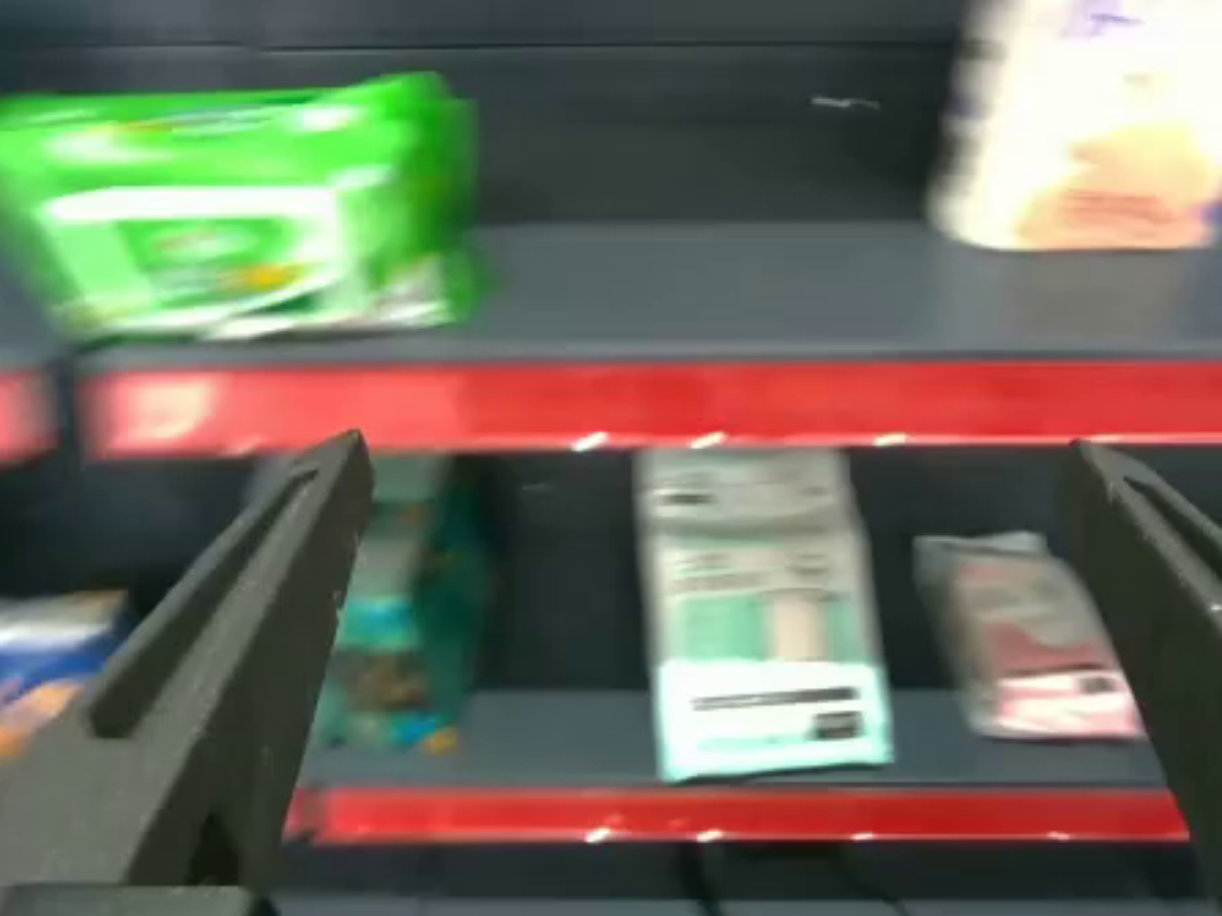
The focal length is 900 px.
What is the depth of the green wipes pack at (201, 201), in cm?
41.1
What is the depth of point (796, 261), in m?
0.499
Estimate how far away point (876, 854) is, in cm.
103.7
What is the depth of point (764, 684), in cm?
72.1
